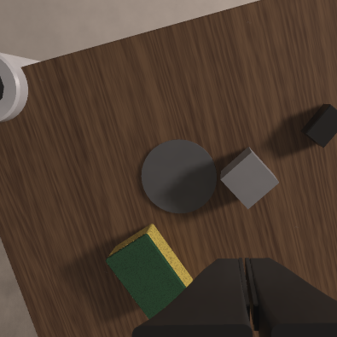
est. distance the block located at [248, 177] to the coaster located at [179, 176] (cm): 9.8
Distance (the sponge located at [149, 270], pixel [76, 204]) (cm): 13.4
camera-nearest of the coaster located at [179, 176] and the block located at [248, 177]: block
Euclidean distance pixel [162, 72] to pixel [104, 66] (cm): 7.4
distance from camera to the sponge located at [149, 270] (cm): 43.4
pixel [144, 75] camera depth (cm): 42.7
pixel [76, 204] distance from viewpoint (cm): 47.7
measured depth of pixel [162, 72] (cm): 42.2
